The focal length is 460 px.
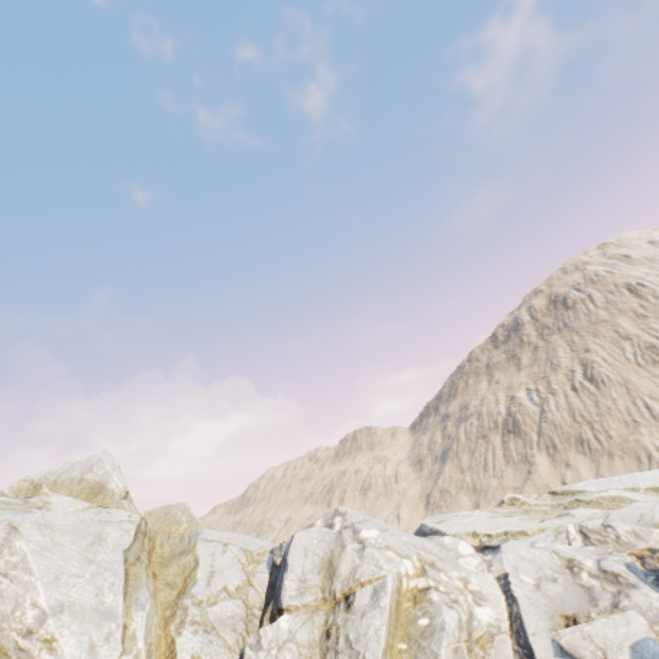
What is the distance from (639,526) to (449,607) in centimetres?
1274

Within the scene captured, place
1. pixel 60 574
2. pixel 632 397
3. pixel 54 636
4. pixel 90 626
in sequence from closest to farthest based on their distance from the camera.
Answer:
pixel 54 636 < pixel 90 626 < pixel 60 574 < pixel 632 397

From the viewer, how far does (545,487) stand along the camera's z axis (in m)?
61.0

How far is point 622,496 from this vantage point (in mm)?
26631

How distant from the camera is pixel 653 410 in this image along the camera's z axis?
2378 inches

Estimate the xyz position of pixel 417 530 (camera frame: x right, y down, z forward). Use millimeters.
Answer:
(5377, 12723, 28822)

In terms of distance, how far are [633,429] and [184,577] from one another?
61668mm

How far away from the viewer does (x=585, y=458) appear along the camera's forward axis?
61481 mm

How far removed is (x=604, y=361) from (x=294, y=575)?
72233 mm

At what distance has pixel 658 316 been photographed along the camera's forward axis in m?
74.6

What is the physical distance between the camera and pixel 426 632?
39.8 ft

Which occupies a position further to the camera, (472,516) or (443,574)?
(472,516)

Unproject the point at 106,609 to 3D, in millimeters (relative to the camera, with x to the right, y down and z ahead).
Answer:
(-6107, 7655, 11723)

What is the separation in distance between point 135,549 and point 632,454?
196 feet

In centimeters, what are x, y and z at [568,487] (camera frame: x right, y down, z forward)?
(1442, 981, 2912)

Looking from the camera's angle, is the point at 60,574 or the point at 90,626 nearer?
the point at 90,626

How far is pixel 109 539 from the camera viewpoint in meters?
14.2

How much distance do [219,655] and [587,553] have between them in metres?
13.4

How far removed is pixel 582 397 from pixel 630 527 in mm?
57433

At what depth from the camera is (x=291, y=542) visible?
1595 centimetres

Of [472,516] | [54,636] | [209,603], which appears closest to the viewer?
[54,636]

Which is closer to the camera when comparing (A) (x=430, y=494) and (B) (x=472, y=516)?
(B) (x=472, y=516)

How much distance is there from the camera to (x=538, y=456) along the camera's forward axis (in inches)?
2652
